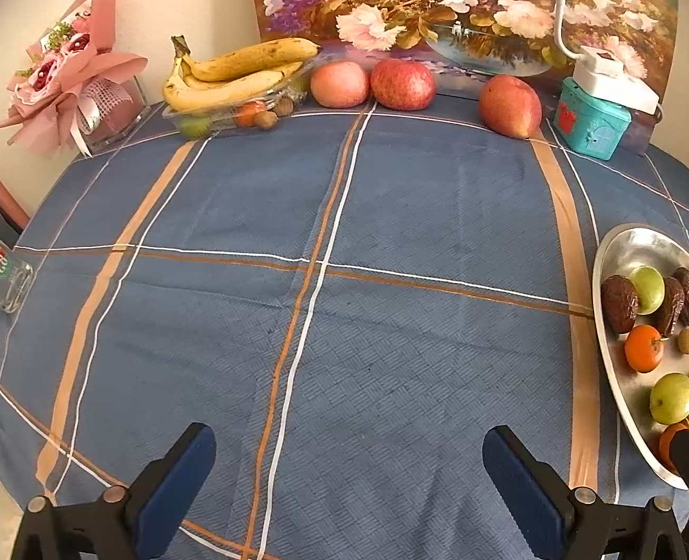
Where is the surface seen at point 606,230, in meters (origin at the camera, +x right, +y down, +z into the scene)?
(0.243, -0.057, 0.226)

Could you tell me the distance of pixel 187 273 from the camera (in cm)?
24.9

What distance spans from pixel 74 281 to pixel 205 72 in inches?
11.80

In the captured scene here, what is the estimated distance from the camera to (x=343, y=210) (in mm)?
264

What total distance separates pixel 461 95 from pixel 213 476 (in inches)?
19.29

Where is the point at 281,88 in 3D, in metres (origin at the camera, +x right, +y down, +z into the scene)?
(-0.068, -0.216, 0.308)

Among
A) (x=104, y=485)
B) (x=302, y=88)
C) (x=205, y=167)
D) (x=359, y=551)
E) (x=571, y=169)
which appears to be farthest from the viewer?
(x=302, y=88)

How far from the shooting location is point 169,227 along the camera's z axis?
0.930 feet

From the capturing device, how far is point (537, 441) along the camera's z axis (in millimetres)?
154

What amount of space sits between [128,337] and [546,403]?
31.9 cm

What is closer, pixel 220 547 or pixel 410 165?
pixel 220 547

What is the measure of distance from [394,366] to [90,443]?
251 millimetres

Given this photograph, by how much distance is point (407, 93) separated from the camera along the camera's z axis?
1.053 feet

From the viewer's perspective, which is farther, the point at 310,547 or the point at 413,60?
the point at 413,60

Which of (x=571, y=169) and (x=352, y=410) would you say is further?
(x=571, y=169)

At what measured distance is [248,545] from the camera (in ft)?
0.449

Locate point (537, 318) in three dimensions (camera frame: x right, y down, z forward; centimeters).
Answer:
(13.6, 2.2, 19.7)

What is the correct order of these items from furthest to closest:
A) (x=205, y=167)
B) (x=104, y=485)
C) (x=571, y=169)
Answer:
(x=205, y=167), (x=571, y=169), (x=104, y=485)

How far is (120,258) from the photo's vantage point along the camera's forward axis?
0.897 feet

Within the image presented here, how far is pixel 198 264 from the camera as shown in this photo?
0.252 metres

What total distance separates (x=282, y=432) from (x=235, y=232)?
6.72 inches

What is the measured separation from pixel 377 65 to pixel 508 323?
323 mm

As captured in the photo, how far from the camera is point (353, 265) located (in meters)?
0.234
